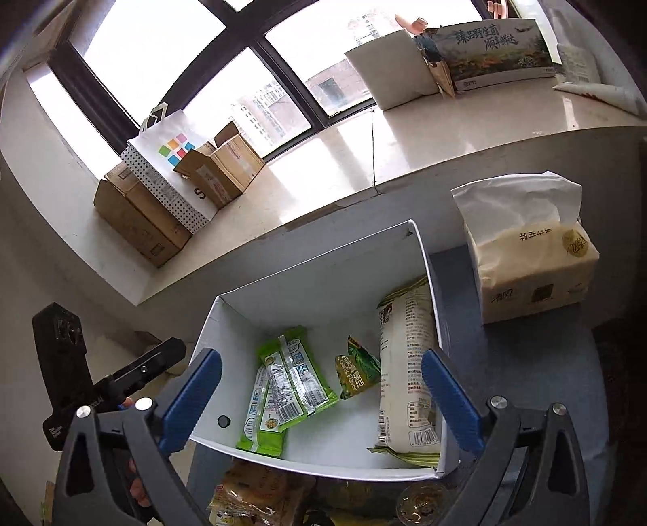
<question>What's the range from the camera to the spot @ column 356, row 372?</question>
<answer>The estimated depth of the spot @ column 356, row 372 from the camera is 9.6 inches.</answer>
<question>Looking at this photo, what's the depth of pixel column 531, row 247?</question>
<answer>Looking through the camera, pixel column 531, row 247 is about 6.2 inches away.</answer>
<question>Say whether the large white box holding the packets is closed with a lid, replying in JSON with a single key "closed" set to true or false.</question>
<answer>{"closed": false}</answer>
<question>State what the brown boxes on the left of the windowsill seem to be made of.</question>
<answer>Cardboard</answer>
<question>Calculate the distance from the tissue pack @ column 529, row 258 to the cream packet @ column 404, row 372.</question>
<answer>The tissue pack @ column 529, row 258 and the cream packet @ column 404, row 372 sit about 6.0 inches from each other.</answer>
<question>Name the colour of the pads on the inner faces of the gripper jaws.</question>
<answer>Blue</answer>
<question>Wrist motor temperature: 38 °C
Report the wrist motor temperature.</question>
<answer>38 °C</answer>
